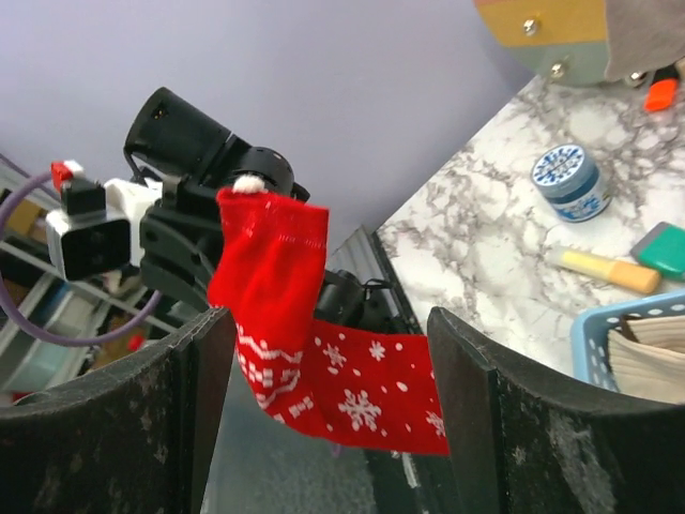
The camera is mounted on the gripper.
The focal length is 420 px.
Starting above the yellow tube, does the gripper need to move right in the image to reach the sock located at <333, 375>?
no
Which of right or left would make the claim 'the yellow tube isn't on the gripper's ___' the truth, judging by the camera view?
left
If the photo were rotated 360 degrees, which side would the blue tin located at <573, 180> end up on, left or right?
right
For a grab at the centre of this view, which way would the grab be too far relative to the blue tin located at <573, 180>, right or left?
left
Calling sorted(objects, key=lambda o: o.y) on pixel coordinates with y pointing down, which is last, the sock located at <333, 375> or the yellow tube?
the sock
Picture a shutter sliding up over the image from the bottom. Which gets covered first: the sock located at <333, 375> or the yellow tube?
the sock
